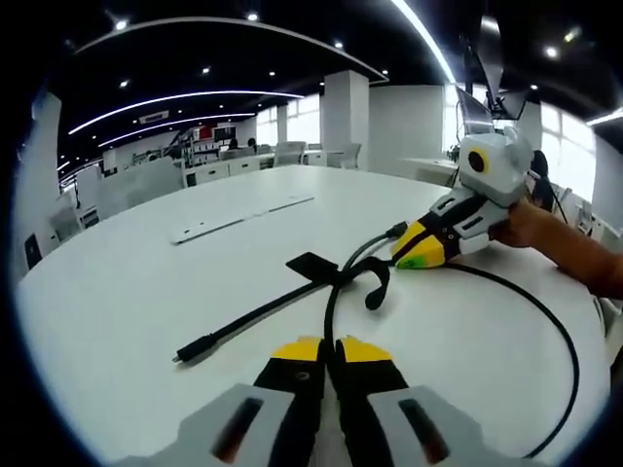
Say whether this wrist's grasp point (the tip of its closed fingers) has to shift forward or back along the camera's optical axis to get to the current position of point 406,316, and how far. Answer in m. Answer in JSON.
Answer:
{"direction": "forward", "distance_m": 0.020}

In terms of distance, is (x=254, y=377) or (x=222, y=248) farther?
(x=222, y=248)

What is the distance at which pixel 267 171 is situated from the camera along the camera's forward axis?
0.913 metres

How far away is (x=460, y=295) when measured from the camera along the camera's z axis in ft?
0.518

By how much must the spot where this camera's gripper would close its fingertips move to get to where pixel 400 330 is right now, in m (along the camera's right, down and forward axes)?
(0.056, 0.016, 0.009)

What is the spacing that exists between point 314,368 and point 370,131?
630.2cm

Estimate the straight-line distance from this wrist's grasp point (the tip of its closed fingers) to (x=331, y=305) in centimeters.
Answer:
2.9

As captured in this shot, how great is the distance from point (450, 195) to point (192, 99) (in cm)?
672.8

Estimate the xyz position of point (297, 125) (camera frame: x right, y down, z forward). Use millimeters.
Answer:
(-1037, -4002, 6348)

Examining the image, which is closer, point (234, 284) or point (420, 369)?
point (420, 369)

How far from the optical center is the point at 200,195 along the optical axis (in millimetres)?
577

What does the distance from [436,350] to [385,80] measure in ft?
19.320

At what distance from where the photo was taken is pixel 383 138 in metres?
5.159

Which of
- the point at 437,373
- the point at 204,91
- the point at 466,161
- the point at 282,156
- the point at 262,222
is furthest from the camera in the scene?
the point at 204,91

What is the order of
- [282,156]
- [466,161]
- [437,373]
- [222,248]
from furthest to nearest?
[282,156]
[222,248]
[466,161]
[437,373]

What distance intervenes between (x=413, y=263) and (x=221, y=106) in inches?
317.36

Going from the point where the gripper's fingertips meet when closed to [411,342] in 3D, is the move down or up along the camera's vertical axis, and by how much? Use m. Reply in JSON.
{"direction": "down", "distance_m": 0.021}

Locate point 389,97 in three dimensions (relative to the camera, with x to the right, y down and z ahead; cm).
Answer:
(173.6, -392.3, 451.1)

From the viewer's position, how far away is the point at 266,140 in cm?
689.5

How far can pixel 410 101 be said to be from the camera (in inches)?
164.52

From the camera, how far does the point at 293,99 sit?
230.86 inches

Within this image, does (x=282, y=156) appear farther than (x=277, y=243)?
Yes

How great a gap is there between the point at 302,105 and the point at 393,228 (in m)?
7.344

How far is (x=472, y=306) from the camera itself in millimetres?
143

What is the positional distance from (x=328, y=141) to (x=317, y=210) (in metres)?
4.753

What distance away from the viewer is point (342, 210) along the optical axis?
369mm

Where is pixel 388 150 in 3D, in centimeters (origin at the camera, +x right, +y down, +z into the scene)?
(171.6, -247.9, 516.0)
